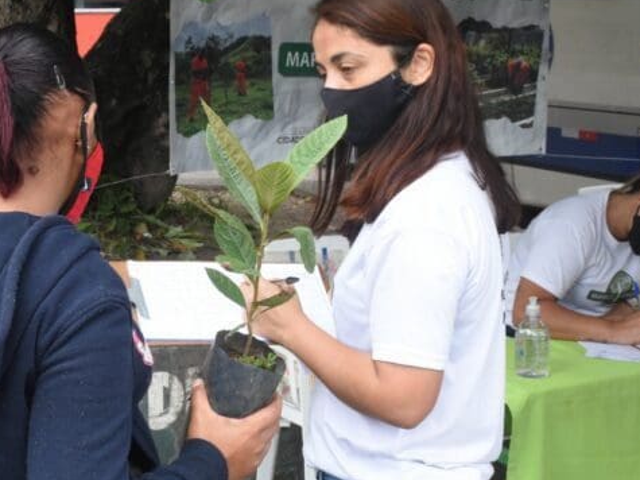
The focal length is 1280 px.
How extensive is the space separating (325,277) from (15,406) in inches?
94.9

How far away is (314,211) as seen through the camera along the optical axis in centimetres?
250

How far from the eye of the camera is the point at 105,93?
6534 mm

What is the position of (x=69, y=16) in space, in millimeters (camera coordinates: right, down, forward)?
(-1053, -937, 5323)

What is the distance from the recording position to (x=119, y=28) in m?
6.51

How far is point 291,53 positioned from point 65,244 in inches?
142

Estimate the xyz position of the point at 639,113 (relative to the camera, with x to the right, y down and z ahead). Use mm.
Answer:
(1839, -726, 7387)

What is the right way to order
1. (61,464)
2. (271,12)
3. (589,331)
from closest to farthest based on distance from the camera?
(61,464) → (589,331) → (271,12)

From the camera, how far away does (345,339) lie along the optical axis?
2115 mm

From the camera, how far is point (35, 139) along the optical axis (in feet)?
5.39

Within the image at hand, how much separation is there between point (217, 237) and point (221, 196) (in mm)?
7819

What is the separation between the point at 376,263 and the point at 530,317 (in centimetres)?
175

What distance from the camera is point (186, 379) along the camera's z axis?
4.15 m

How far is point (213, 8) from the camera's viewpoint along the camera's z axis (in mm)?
4898

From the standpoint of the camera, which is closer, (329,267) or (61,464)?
(61,464)

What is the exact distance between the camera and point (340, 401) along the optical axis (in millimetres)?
2116

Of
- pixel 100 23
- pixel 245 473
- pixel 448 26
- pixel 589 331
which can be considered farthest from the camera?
pixel 100 23

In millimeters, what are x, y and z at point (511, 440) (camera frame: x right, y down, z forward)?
(506, 529, 3407)

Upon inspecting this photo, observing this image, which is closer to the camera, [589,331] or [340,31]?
[340,31]

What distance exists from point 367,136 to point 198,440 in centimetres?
67

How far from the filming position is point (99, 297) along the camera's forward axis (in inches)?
59.4

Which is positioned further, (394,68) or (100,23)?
(100,23)

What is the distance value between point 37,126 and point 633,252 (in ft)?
9.47
